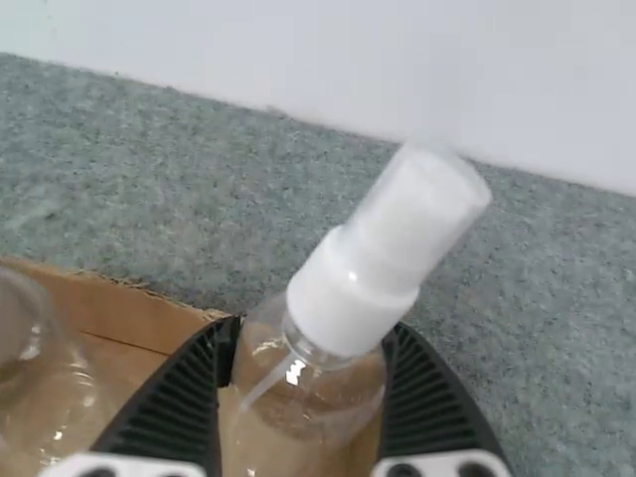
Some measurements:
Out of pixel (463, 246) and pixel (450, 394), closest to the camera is pixel (450, 394).
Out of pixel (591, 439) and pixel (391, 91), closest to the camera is pixel (591, 439).
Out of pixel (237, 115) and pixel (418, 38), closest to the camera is pixel (418, 38).
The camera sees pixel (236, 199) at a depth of 285 millimeters.
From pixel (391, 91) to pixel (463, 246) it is 114 millimeters.
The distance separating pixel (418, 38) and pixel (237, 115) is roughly 134 millimeters.
